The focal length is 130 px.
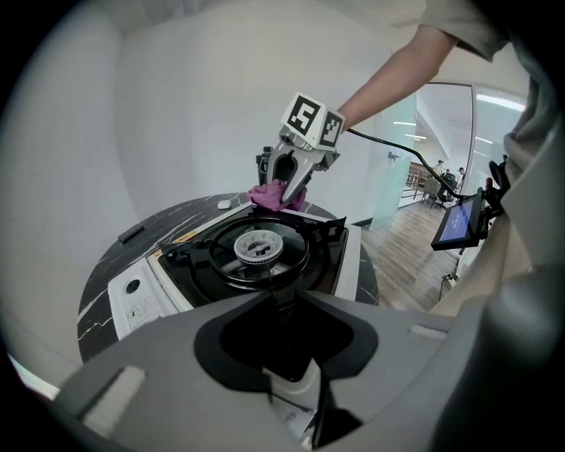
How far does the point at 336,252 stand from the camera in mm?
166

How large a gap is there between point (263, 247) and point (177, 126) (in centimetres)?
95.5

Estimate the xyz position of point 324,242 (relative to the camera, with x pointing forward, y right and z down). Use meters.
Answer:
(0.184, 0.059, 0.024)

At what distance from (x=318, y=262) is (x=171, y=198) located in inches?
40.35

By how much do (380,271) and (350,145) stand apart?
129.4 cm

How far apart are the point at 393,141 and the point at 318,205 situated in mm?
1391

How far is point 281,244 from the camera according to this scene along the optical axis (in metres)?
0.178

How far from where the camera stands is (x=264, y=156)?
1.385ft

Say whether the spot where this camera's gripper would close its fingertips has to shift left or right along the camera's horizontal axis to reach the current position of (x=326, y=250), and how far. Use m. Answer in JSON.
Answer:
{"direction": "right", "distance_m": 0.049}

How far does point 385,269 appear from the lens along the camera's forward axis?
3.751 ft

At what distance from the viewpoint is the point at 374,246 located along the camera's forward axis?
1439 millimetres

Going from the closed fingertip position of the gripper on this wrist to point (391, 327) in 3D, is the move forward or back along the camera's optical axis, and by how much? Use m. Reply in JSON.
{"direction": "back", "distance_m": 0.065}

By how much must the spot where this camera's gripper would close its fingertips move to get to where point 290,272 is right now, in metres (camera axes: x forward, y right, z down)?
(0.022, -0.001, -0.006)

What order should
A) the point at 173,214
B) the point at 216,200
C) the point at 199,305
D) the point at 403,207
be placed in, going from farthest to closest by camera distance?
the point at 403,207
the point at 216,200
the point at 173,214
the point at 199,305

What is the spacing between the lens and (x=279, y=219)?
9.08 inches

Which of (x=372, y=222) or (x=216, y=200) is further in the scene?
(x=372, y=222)

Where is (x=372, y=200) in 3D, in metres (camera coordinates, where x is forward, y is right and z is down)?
(1.591, 1.218, -0.339)

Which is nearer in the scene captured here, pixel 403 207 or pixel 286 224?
pixel 286 224

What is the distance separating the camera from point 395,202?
181.7 cm

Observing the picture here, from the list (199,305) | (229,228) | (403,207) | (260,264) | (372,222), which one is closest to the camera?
(199,305)

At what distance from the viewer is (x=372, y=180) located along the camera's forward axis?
1.419m

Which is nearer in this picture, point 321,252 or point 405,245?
point 321,252

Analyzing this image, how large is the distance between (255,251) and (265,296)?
88 millimetres

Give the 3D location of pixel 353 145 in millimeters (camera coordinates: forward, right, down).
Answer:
(1116, 701, -802)

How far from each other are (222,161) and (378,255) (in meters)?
1.752

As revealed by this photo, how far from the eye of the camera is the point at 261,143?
2.708ft

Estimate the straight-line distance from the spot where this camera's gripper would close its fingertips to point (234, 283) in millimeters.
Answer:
58
